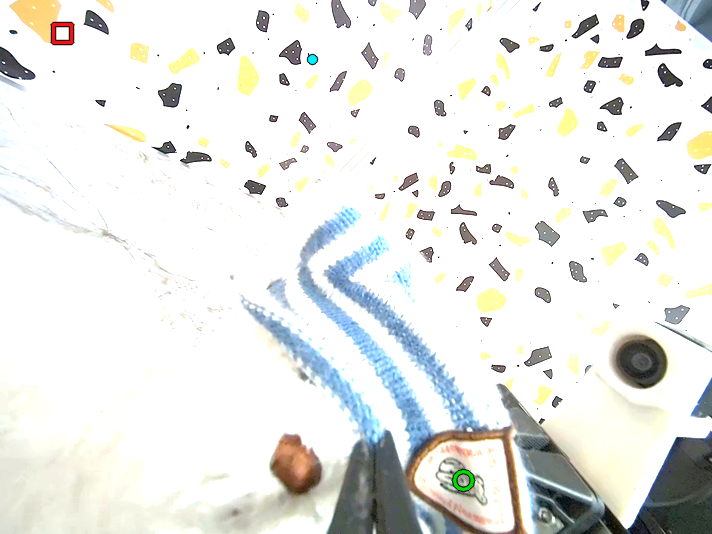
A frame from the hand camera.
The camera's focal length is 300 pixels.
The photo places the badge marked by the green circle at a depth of 8 centimeters.
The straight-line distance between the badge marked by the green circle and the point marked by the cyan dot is 67 centimeters.
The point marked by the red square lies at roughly 41 centimeters from the camera.
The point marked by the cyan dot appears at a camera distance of 59 centimeters.
